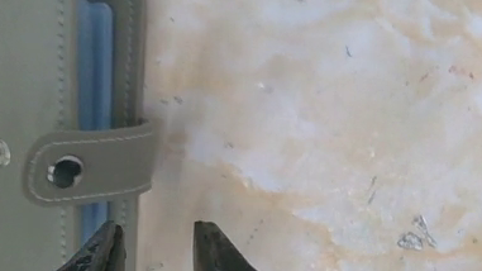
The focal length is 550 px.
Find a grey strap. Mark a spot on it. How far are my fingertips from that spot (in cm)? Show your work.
Where the fingertips would meet: at (160, 231), depth ≈ 14.9 cm
Grey strap: at (113, 155), depth ≈ 15.5 cm
Ahead = object depth − fingertip depth = 15.5 − 14.9 = 0.6 cm
Right of the fingertips ≈ -1.4 cm
Down from the fingertips ≈ -2.1 cm
Total distance = √(ahead² + right² + down²) = √(0.6² + (-1.4)² + (-2.1)²) = 2.6 cm
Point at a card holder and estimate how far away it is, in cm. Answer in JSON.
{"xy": [19, 133], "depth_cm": 15.5}
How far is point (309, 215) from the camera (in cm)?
18.1
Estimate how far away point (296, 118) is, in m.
0.18
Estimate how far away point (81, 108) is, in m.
0.15
